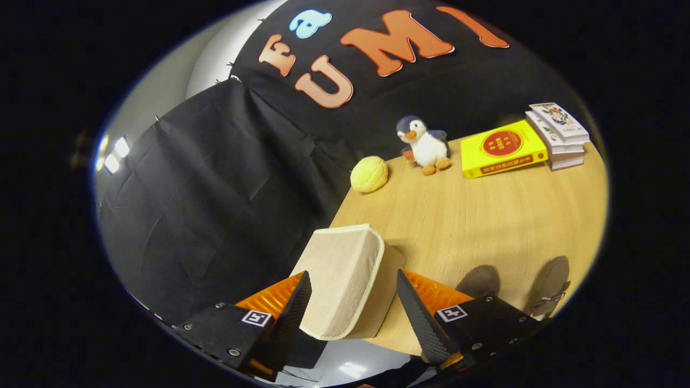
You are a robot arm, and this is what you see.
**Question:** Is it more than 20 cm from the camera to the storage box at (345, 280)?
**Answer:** Yes

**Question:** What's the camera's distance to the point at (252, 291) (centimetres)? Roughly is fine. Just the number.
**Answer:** 73

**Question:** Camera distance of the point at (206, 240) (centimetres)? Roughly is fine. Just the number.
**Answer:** 65

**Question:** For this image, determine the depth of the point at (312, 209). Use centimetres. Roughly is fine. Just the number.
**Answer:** 112

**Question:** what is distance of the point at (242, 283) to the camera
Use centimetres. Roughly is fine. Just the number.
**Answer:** 71

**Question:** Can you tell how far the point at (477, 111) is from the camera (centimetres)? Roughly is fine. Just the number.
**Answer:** 48

